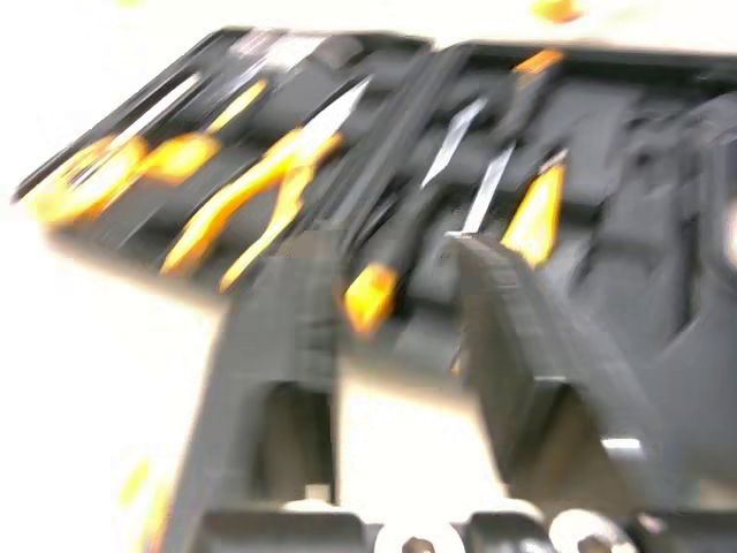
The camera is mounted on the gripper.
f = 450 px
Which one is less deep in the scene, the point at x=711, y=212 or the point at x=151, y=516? the point at x=151, y=516
